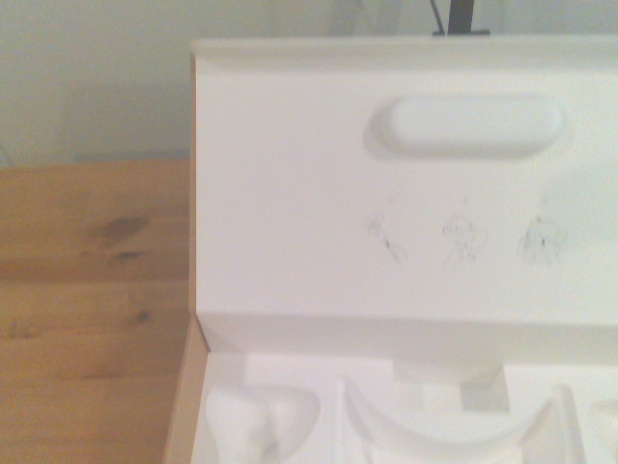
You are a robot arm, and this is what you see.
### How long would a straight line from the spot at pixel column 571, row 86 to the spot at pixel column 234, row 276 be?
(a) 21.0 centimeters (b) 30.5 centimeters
(b) 30.5 centimeters

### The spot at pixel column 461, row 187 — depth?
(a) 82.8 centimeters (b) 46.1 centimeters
(b) 46.1 centimeters

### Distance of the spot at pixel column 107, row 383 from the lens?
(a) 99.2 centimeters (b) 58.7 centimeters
(b) 58.7 centimeters

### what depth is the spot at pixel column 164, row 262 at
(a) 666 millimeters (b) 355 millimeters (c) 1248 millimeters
(a) 666 millimeters

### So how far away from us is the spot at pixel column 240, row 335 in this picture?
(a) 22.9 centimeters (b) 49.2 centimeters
(b) 49.2 centimeters

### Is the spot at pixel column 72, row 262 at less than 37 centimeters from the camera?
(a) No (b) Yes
(a) No

